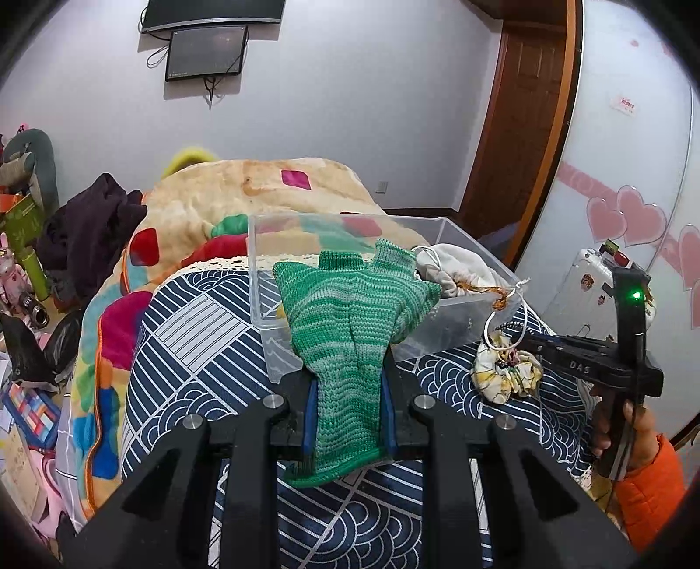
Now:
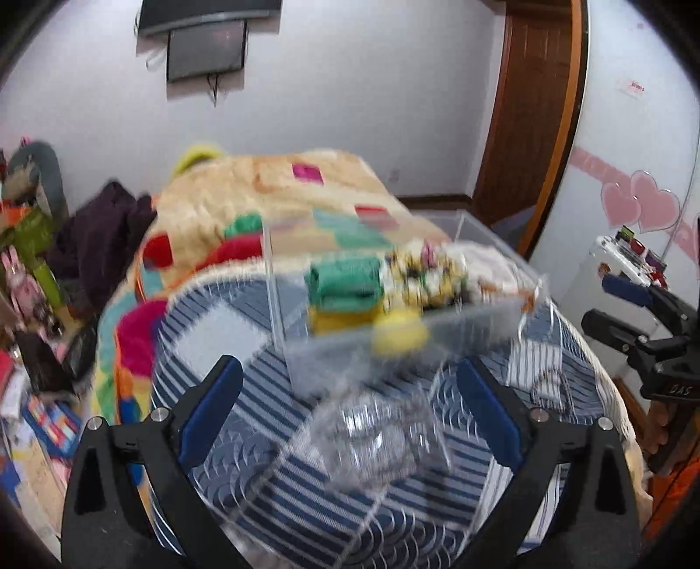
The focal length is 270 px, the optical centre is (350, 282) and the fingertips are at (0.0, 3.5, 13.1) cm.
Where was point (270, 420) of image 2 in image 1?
[244, 406]
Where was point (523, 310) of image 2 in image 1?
[495, 306]
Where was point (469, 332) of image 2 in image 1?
[445, 329]
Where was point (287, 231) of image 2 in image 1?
[272, 232]
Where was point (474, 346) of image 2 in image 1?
[452, 344]
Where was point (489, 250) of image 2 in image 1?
[468, 251]
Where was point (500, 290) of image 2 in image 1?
[475, 286]
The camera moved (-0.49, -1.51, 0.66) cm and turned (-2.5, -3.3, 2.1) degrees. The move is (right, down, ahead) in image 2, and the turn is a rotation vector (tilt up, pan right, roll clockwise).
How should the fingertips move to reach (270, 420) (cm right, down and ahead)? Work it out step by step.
In image 1: (244, 406)
Lens distortion: large, but it has little effect on this depth
Without the rotation = (244, 406) rotated by (2.5, 3.3, -2.1) degrees = (268, 393)
Disparity in y = 393 - 420 = -27 px
Pixels from centre = 393 - 282 = 111 px
Depth = (focal length * move down - pixels from centre * move ahead) / disparity = (270 * (-1.51) - 111 * 0.66) / (-27) = (-407.7 - 73.26) / (-27) = -480.96 / (-27) = 17.8 cm
Right of the camera: about -6.1 cm
Down from the camera: about 10.4 cm
Offset = (right, down, depth) - fingertips = (-6.1, 10.4, 17.8) - (0.0, 3.5, 13.1) = (-6.1, 6.9, 4.7) cm
Between the fingers? no
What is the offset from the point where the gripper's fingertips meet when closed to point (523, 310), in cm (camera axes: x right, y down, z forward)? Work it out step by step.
In image 1: (495, 306)
Lens distortion: too large to triangulate
Depth by eye: about 20.3 cm
Right of the camera: about 15.4 cm
Down from the camera: about 2.4 cm
Offset = (right, down, depth) - fingertips = (15.4, 2.4, 20.3) - (0.0, 3.5, 13.1) = (15.4, -1.1, 7.2) cm
Between the fingers? no
